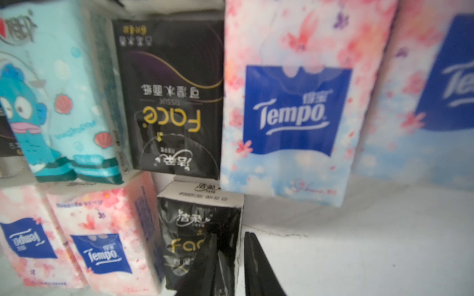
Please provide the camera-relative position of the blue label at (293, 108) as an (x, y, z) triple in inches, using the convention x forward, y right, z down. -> (2.2, 0.9, -0.5)
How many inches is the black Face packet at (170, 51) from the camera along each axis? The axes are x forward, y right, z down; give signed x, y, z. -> (2.6, -0.9, -1.4)
